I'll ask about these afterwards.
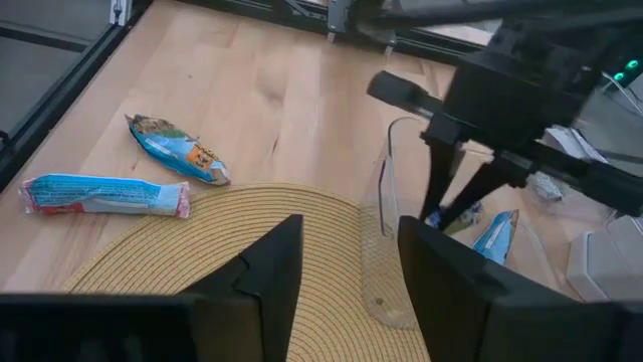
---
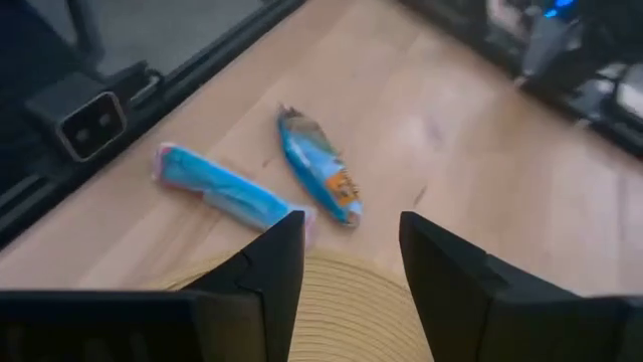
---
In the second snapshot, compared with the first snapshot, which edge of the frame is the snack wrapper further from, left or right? Left.
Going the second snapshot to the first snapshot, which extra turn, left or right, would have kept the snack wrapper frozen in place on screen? Left.
